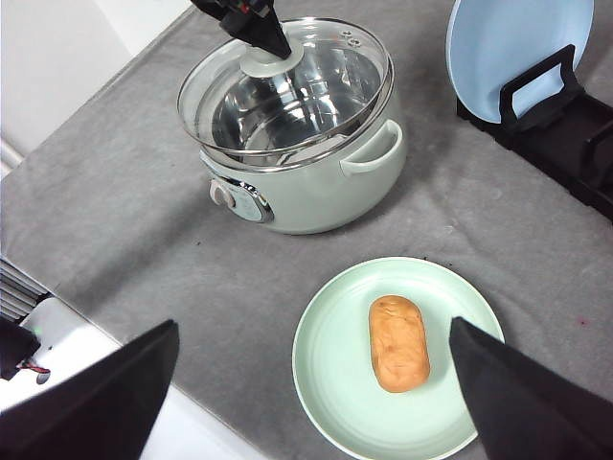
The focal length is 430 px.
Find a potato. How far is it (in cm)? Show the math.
Position in the image: (399, 341)
Endpoints: (391, 295), (404, 391)
Apparent span = sqrt((404 - 391)**2 + (391 - 295)**2) = 97 px
True span ~ 8.9 cm
Depth = focal length * true span / apparent span = 430 * 8.9 / 97 = 39.5 cm
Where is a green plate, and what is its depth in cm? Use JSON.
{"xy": [335, 375], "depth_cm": 43.1}
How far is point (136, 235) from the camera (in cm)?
62.6
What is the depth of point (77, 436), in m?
0.078
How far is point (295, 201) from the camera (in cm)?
46.2
